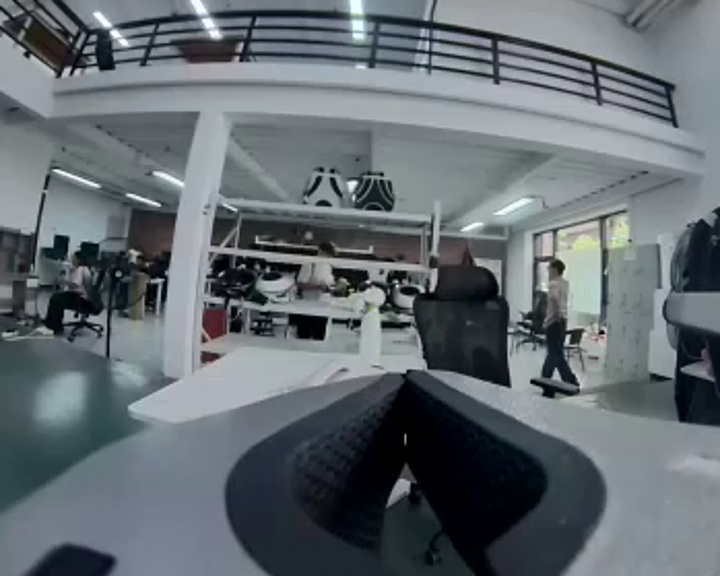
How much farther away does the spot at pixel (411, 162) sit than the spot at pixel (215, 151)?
1.18 m.
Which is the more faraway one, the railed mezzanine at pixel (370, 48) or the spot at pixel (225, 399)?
The railed mezzanine at pixel (370, 48).
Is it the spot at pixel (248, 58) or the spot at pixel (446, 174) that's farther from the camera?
The spot at pixel (446, 174).
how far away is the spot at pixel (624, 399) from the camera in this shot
2.48 m.
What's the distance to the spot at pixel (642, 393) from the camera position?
2.50 m.
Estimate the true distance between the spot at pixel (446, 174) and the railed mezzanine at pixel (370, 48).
2.06 m.
